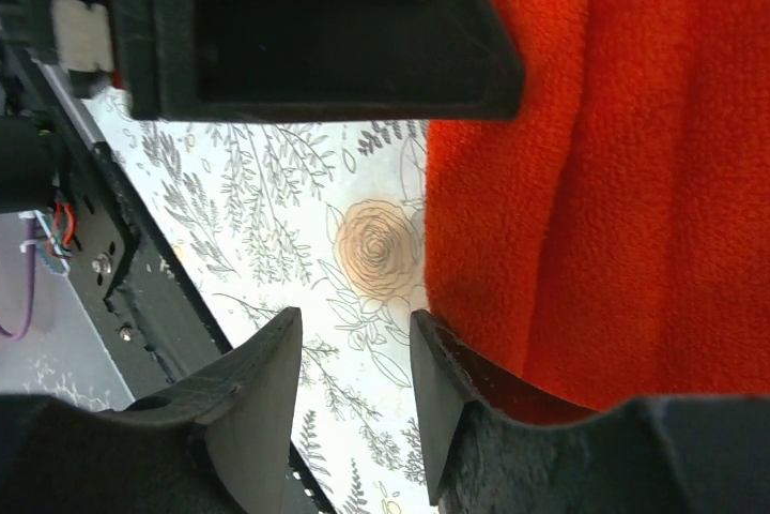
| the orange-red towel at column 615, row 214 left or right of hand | right |
